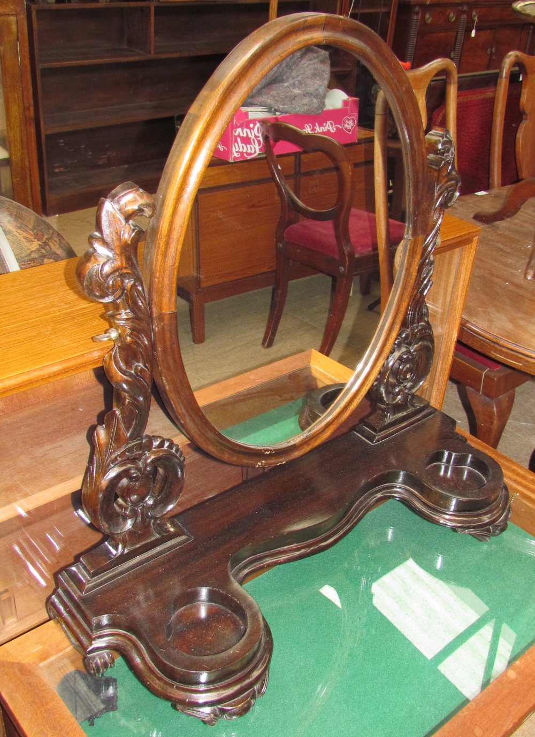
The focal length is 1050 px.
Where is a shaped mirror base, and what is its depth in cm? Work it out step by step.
Position in the image: (255, 536)
Endpoints: (85, 661), (472, 447)
Apparent span = √((472 - 85)² + (661 - 447)²) = 442 px
Actual span ≈ 59.2 cm
Depth = focal length × actual span / apparent span = 1050 × 59.2 / 442 = 140.6 cm
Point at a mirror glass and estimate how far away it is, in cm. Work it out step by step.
Position in the image: (251, 267)
Endpoints: (232, 438), (333, 48)
Apparent span = √((333 - 232)² + (438 - 48)²) = 403 px
Actual span ≈ 54.2 cm
Depth = focal length × actual span / apparent span = 1050 × 54.2 / 403 = 141.2 cm
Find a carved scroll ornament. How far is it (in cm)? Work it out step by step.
Position in the image: (121, 442)
Endpoints: (118, 188), (136, 553)
Apparent span = √((136 - 118)² + (553 - 188)²) = 365 px
Actual span ≈ 44.3 cm
Depth = focal length × actual span / apparent span = 1050 × 44.3 / 365 = 127.4 cm
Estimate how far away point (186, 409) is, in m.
1.297
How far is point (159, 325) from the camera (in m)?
1.214
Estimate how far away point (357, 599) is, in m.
1.551
